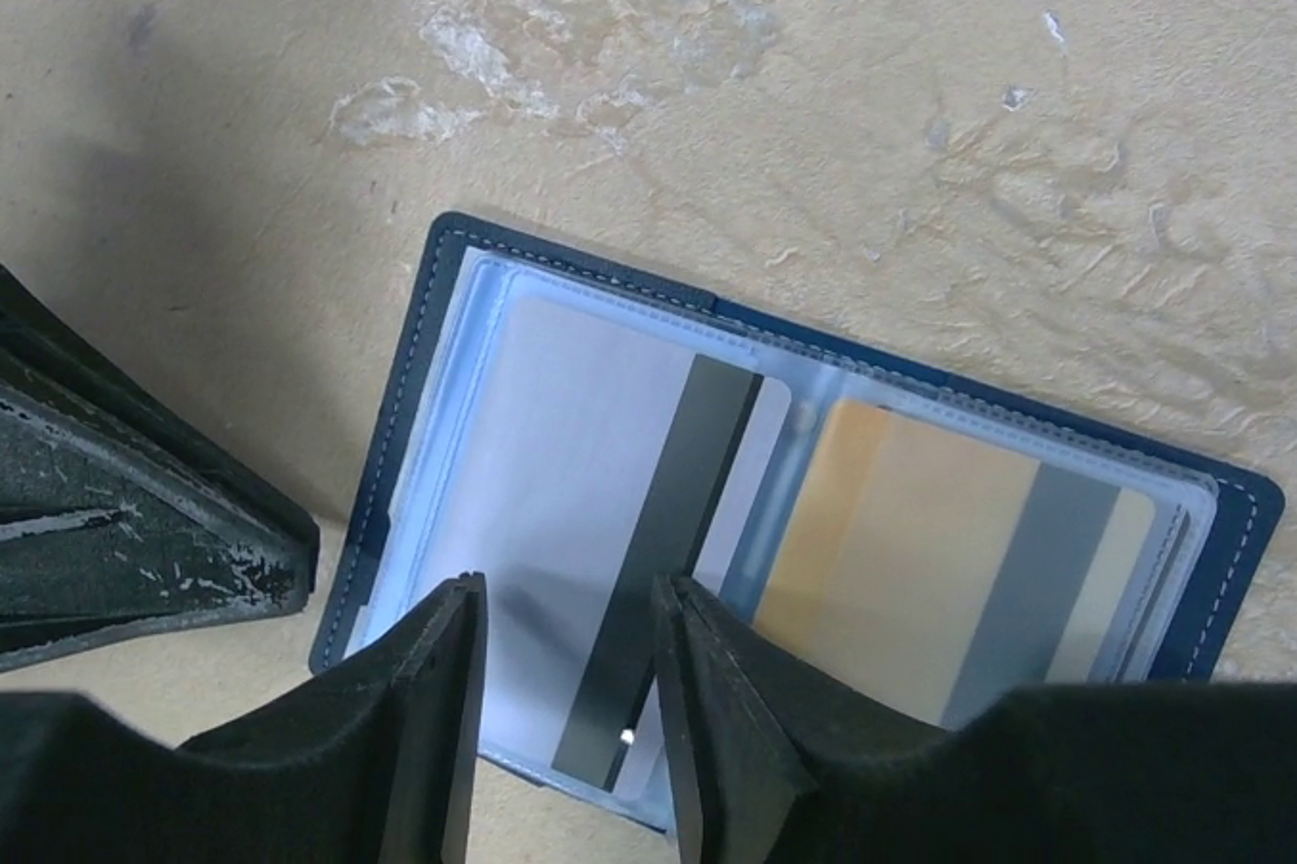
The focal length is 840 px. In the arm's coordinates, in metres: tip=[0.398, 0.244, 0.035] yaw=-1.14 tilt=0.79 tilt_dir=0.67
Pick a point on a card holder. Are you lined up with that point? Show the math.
Card holder: pixel (958, 539)
Spot straight below the gripper: (586, 548)
Offset right in the picture ≈ 0.067 m
Offset up in the picture ≈ 0.003 m
Picture right, in the arm's axes = (cos(yaw), sin(yaw)) = (cos(-1.14), sin(-1.14)) = (0.418, -0.909)
Picture up, in the arm's axes = (-sin(yaw), cos(yaw)) = (0.909, 0.418)
Move = offset right * picture right + offset up * picture up = 0.067 * (0.418, -0.909) + 0.003 * (0.909, 0.418) = (0.031, -0.060) m
Target = tip + move = (0.398, 0.244) + (0.031, -0.060) = (0.429, 0.184) m
Length of the move = sqrt(0.031^2 + (-0.060)^2) = 0.068 m
Lined up (within 0.02 m)? 0.068 >= 0.02, so no
